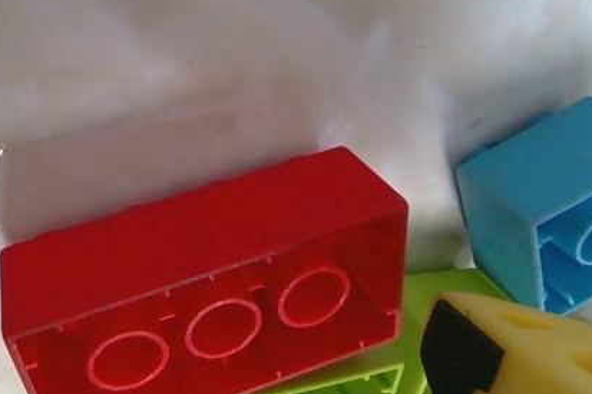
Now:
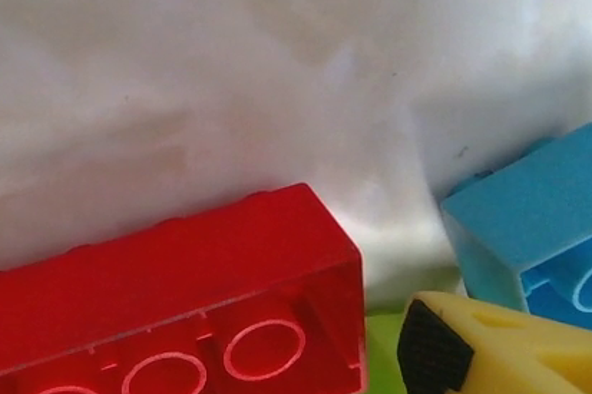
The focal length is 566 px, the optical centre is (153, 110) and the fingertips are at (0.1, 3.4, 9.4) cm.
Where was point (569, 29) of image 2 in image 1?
[572, 11]
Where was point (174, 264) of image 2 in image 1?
[232, 217]
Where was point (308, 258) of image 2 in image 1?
[357, 209]
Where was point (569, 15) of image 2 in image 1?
out of view
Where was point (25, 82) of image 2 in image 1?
[98, 45]
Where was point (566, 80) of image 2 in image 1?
[566, 59]
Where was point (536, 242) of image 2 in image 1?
[548, 198]
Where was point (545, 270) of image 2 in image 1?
[551, 227]
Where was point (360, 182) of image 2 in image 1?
[386, 148]
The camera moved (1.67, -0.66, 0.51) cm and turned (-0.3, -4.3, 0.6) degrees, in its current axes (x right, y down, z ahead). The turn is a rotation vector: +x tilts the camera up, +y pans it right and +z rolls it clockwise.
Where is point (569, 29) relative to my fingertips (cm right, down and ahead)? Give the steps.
Match in image 1: (572, 11)
Lens distortion: small
Without the rotation = (572, 11) rotated by (0.3, 4.3, -0.6) degrees = (641, -3)
Disparity in x = 641 - 569 = 72 px
Pixels from centre = 641 - 153 = 488 px
Depth = (focal length * move right - pixels from centre * move ahead) / disparity = (566 * 1.67 - 488 * 0.51) / 72 = (945.22 - 248.88) / 72 = 696.34 / 72 = 9.7 cm
Right of the camera = (x - centre x) * depth / focal length = (569 - 153) * 9.7 / 566 = 7.1 cm
Down from the camera = (y - centre y) * depth / focal length = (29 - 110) * 9.7 / 566 = -1.4 cm
From the fingertips = (right, down, depth) - fingertips = (7.1, -1.4, 9.7) - (0.1, 3.4, 9.4) = (7.0, -4.8, 0.3) cm
Is that point where the fingertips would close? no
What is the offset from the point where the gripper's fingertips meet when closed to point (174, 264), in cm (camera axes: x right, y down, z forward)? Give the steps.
Match in image 1: (232, 217)
Lens distortion: small
Without the rotation = (232, 217) rotated by (0.3, 4.3, -0.6) degrees = (277, 214)
Disparity in x = 277 - 174 = 103 px
Pixels from centre = 277 - 153 = 124 px
Depth = (focal length * move right - pixels from centre * move ahead) / disparity = (566 * 1.67 - 124 * 0.51) / 103 = (945.22 - 63.24) / 103 = 881.98 / 103 = 8.6 cm
Right of the camera = (x - centre x) * depth / focal length = (174 - 153) * 8.6 / 566 = 0.3 cm
Down from the camera = (y - centre y) * depth / focal length = (264 - 110) * 8.6 / 566 = 2.3 cm
From the fingertips = (right, down, depth) - fingertips = (0.3, 2.3, 8.6) - (0.1, 3.4, 9.4) = (0.2, -1.1, -0.8) cm
Is that point where the fingertips would close? maybe
